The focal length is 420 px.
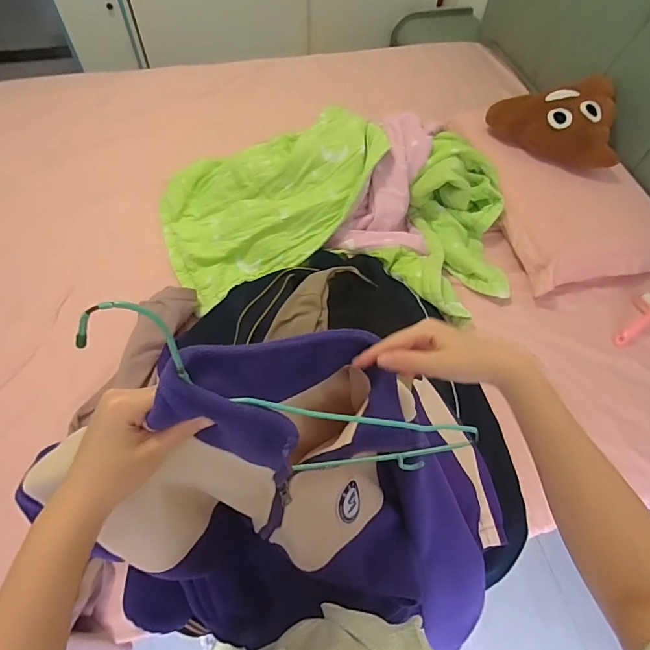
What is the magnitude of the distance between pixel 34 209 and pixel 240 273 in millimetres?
598

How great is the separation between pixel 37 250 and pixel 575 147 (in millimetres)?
1433

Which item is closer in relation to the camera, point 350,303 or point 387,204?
point 350,303

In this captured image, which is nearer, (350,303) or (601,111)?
(350,303)

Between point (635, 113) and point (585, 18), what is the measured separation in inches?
14.74

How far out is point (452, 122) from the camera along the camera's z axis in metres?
1.377

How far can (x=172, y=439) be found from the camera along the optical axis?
29.5 cm

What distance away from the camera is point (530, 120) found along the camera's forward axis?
3.846 feet

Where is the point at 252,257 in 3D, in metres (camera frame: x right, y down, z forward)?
(-0.185, -0.173, 1.084)

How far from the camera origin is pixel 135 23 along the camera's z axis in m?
2.154

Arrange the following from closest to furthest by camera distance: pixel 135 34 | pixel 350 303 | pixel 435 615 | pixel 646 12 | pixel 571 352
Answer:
pixel 435 615 → pixel 350 303 → pixel 571 352 → pixel 646 12 → pixel 135 34

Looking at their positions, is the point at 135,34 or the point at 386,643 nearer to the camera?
the point at 386,643

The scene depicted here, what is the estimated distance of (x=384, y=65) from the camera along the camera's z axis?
5.355ft

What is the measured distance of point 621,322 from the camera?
1024mm

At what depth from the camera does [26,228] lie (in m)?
1.112

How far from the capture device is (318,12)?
2300 millimetres

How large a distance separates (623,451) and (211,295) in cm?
96.9

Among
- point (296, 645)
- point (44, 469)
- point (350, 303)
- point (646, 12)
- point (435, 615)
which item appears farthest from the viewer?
point (646, 12)

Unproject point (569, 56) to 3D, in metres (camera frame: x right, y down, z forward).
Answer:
(0.845, -0.930, 1.468)

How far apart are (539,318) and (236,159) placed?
2.962ft

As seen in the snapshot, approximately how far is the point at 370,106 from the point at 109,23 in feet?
4.897

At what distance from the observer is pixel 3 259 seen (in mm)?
1054

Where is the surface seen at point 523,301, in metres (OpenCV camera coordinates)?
(0.503, -0.058, 1.078)
